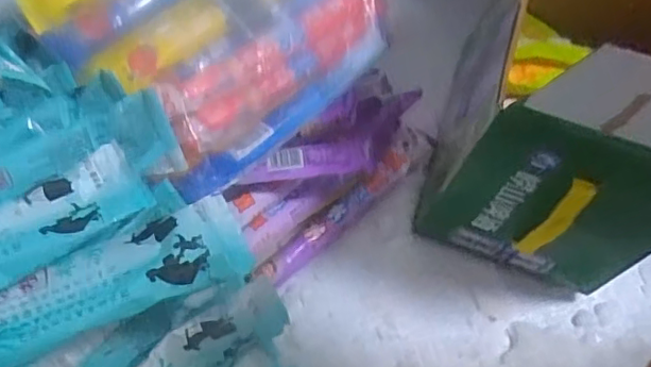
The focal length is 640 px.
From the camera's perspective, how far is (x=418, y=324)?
2.015 ft

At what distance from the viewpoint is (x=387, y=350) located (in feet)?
1.96

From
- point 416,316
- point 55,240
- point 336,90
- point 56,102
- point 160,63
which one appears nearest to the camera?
point 55,240

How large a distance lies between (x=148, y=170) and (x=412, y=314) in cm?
30.5

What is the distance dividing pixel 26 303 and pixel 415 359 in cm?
36.2

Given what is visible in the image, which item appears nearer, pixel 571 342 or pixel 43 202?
pixel 43 202

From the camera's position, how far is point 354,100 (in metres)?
0.58

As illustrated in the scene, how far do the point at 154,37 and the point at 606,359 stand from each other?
1.611 ft

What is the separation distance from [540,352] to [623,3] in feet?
1.23

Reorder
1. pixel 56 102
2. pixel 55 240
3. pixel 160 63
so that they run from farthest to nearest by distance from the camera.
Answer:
pixel 160 63 > pixel 56 102 > pixel 55 240

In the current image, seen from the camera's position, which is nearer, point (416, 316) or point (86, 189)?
point (86, 189)

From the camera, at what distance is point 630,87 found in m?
0.43

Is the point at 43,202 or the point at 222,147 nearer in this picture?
the point at 43,202

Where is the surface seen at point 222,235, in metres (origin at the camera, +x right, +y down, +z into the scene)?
(-0.061, 0.031, 0.373)

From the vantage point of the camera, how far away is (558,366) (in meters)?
0.61

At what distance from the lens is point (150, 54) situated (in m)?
0.48

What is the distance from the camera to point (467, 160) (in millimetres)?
540

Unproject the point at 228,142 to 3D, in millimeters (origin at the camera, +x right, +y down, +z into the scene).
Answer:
(-77, -33, 503)

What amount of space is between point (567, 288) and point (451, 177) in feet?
0.63

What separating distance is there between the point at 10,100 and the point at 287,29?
0.766 ft

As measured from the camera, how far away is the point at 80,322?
0.34 m

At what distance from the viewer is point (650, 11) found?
2.401ft

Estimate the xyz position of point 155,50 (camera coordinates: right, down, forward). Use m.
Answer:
(-0.133, -0.104, 0.489)
